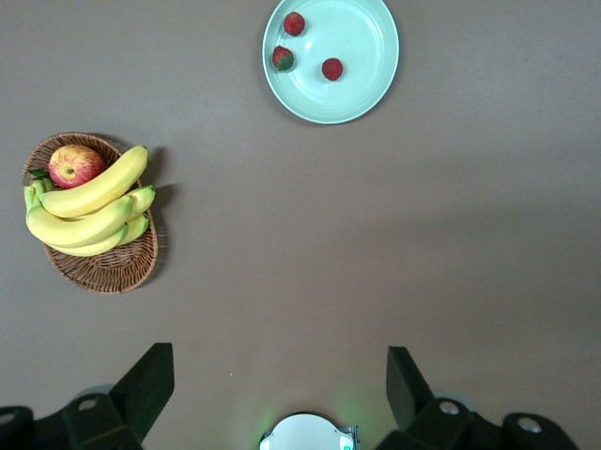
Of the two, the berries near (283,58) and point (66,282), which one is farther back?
point (66,282)
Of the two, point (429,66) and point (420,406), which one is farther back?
point (429,66)
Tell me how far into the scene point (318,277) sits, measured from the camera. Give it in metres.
0.646
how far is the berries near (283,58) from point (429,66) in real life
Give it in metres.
0.223
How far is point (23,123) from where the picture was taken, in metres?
0.601
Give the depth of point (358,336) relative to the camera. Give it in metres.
0.672
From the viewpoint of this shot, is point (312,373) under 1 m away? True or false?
true
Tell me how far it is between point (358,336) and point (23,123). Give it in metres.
0.683
